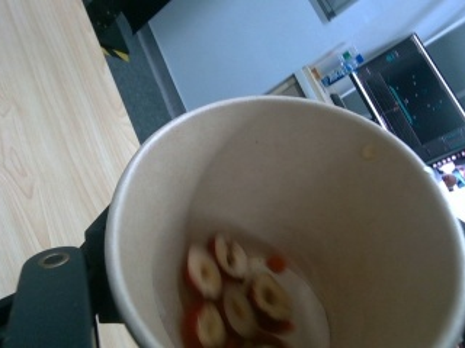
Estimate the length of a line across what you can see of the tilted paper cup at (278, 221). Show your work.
Real size ≈ 7.5 cm
Endpoints: (108, 221), (457, 221)
Size in pixels = 457 - 108 = 349 px
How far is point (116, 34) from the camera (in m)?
1.64
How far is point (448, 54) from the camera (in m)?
1.77
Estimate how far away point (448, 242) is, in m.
0.07
